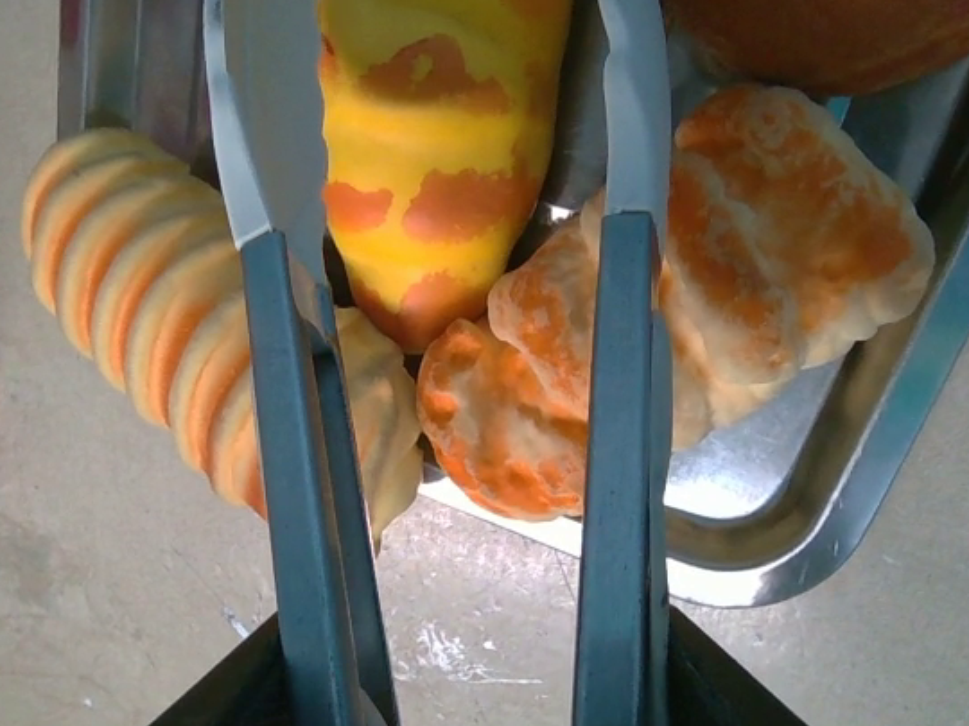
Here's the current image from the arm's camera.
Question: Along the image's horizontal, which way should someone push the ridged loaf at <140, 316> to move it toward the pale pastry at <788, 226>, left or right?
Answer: Right

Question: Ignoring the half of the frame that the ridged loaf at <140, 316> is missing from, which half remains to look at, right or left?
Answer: Left

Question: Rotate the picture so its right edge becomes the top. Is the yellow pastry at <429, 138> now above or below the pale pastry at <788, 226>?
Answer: Below

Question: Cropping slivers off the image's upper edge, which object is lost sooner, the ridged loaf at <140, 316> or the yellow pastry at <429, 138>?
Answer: The yellow pastry

